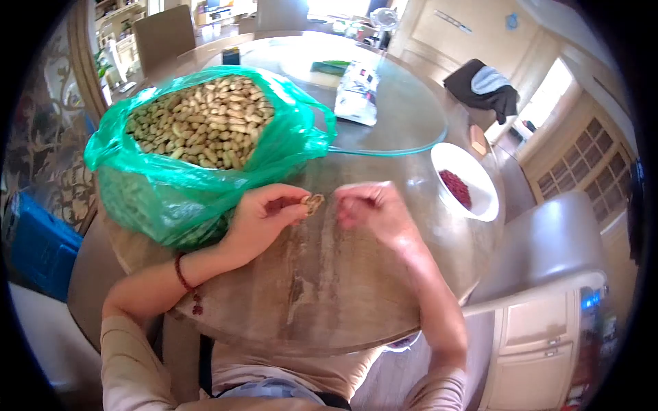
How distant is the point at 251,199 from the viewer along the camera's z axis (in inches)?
8.79

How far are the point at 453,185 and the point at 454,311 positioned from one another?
0.29 metres

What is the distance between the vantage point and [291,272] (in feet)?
0.93

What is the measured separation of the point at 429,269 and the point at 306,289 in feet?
0.54

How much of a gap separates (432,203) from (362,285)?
232 millimetres

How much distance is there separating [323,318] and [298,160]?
0.713 ft

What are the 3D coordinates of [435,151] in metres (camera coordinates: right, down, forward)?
(0.278, -0.145, 0.452)

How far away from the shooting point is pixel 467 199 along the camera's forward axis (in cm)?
41.0

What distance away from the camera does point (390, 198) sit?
0.827ft

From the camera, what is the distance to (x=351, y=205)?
28.7 centimetres

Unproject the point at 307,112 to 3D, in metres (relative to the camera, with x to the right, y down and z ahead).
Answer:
(-0.024, -0.158, 0.313)

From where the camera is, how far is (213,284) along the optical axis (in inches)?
9.89

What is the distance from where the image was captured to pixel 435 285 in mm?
235

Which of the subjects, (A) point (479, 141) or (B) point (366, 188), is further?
(A) point (479, 141)

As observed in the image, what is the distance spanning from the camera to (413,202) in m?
0.39

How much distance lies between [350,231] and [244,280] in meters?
0.18

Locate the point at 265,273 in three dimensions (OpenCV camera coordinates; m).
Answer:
(-0.079, 0.087, 0.278)

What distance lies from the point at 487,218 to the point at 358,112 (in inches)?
13.78

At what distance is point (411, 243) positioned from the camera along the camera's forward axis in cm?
23.2
